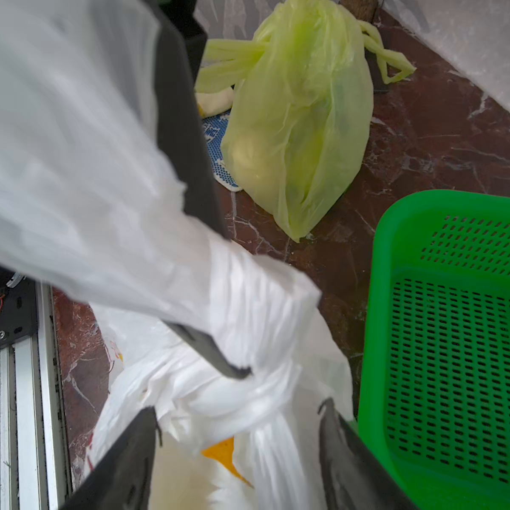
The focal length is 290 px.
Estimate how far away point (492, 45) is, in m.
0.448
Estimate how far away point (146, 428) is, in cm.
8.4
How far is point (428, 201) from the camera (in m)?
0.278
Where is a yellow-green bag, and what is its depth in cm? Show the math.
Position in the image: (294, 142)
Opposite edges: (240, 40), (361, 160)
Size in the image = sqrt((361 - 240)^2 + (160 - 40)^2) = 170 px
True size ≈ 16.8 cm
Distance = focal length * true size / size in the image = 290 * 16.8 / 170 = 28.7 cm
